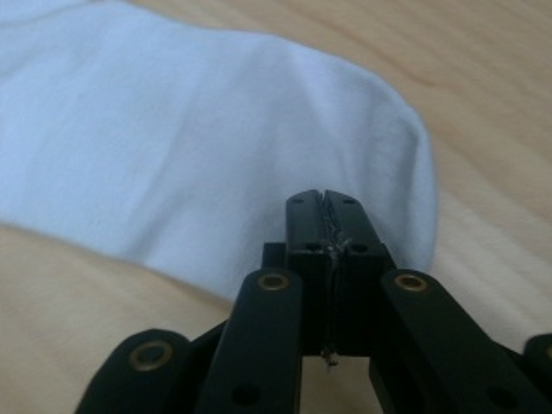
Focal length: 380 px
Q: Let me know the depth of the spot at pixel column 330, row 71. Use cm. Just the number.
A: 11.1
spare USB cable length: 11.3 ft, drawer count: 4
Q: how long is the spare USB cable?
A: The spare USB cable is 11.3 ft long.
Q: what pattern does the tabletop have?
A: light wood grain
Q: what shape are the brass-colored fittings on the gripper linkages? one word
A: round
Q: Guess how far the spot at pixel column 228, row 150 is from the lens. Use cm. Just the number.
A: 10.2
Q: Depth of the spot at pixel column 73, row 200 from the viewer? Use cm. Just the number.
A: 11.5
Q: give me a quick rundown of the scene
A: A black two-finger gripper points in from the bottom of the frame with its jaws closed or nearly so. A pale white or light blue sock lies on a light wooden surface, partly behind the gripper and running out of frame on the left.
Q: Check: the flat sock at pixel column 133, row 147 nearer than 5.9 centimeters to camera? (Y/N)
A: N
